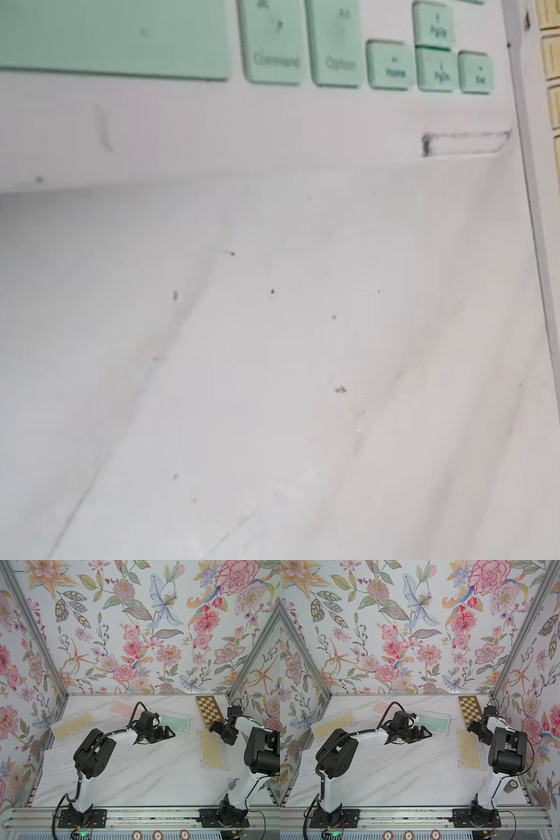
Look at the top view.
Which is farther out, the spot at pixel (271, 444) or the spot at pixel (280, 153)?

the spot at pixel (271, 444)

Give me the depth of the spot at pixel (289, 405). (Unit: metres)

about 0.181 m

Quick sanity check: the spot at pixel (414, 544) more than 0.45 m out from the camera? True or false?

false

Depth estimate for the spot at pixel (212, 516), please. (Unit: metres)

about 0.166 m

what depth is the spot at pixel (322, 513) at
(Unit: metres)

about 0.188 m

The spot at pixel (547, 172) closer than 0.2 m to the lens? True or false?

false

